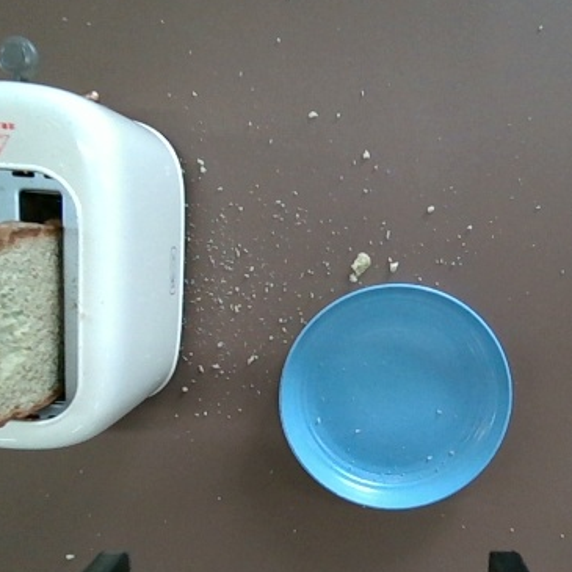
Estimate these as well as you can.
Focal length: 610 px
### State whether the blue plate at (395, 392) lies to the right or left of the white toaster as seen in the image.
Right.

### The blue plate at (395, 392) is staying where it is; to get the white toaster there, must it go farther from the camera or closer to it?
Farther.

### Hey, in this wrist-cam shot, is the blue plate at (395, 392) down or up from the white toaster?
Down.

